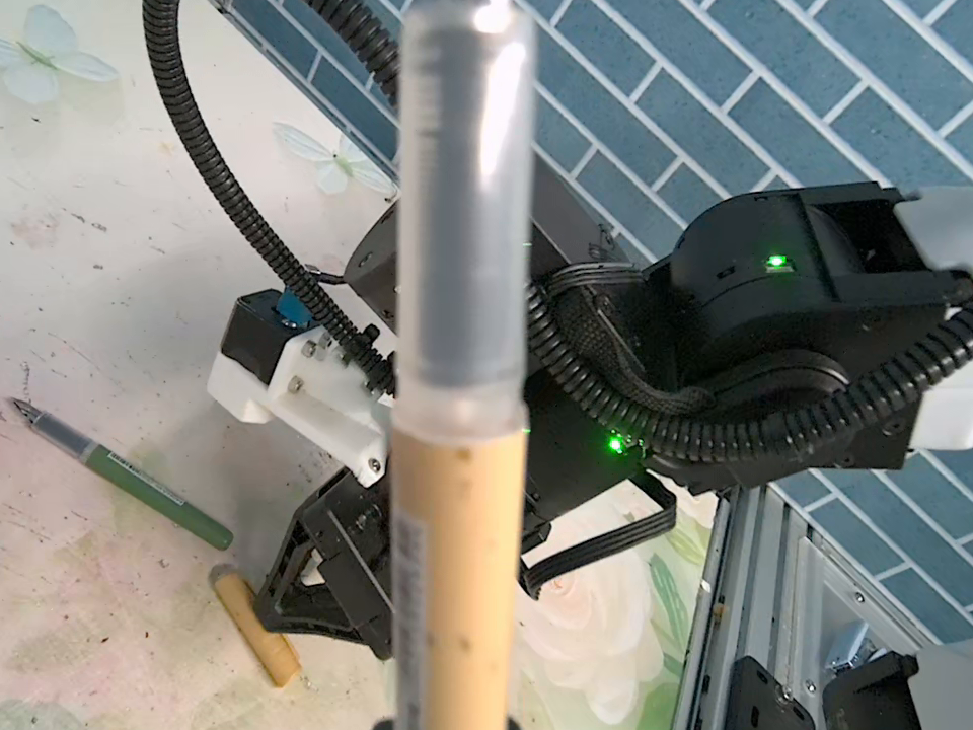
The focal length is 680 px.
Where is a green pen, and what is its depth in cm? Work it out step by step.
Pixel: (84, 446)
Edges: (13, 404), (230, 544)
Size in pixels = √((230 − 13)² + (544 − 404)²) = 258 px
Actual size ≈ 12.5 cm
Depth = focal length × actual size / size in pixels = 680 × 12.5 / 258 = 32.9 cm
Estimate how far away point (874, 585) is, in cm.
67.4
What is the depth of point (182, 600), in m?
0.332
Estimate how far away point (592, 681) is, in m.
0.433
